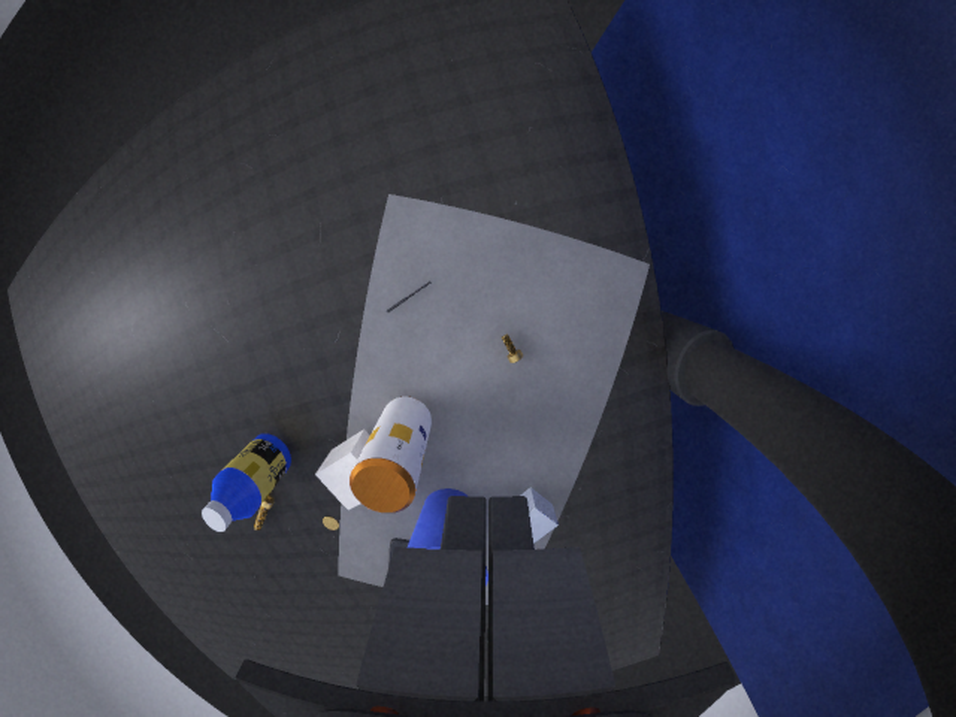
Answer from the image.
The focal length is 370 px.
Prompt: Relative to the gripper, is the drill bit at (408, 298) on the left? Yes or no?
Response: yes

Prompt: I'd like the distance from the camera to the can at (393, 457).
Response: 10.6 in

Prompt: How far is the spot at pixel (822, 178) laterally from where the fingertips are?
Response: 11.9 in to the right

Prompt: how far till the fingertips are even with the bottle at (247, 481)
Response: 6.4 in

